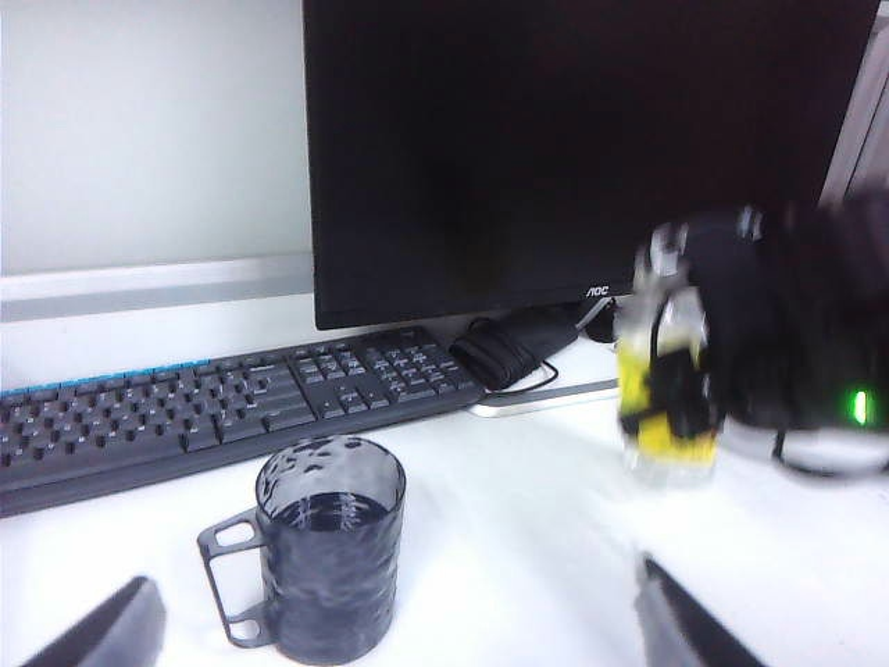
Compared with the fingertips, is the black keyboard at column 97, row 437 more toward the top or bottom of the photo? Top
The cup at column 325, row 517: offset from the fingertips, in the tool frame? Left by 69 mm / down by 194 mm / forward by 208 mm
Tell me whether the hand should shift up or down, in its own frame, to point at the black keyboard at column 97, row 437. Down
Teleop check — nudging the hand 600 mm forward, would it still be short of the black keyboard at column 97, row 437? Nope
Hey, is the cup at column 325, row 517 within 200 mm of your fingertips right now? Nope
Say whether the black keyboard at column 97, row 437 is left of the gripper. Yep
